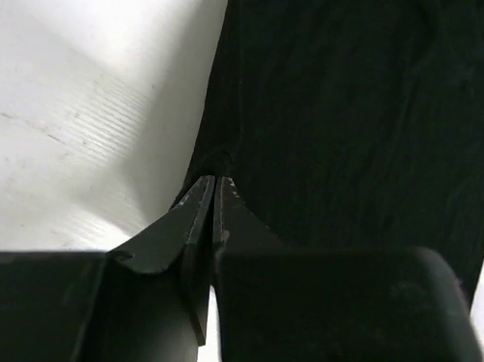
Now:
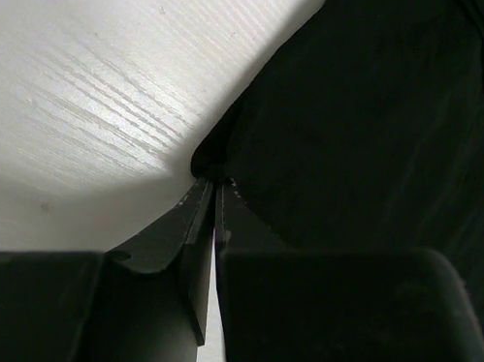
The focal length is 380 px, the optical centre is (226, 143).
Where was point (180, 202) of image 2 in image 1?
on the gripper
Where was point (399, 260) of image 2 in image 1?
on the gripper
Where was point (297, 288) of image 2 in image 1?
on the gripper
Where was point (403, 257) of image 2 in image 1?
on the gripper
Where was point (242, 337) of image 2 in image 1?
on the gripper
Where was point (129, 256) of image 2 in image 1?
on the gripper
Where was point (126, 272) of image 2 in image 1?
on the gripper
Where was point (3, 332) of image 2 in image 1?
on the gripper
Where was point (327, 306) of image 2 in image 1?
on the gripper
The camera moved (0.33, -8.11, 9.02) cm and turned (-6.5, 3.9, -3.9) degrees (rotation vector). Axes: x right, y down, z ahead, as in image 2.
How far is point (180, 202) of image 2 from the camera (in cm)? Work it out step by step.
In image 1: it moves with the camera, so can't triangulate
Depth ~ 11.2 cm
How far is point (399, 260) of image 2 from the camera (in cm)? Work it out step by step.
In image 1: it moves with the camera, so can't triangulate
Depth ~ 3.3 cm
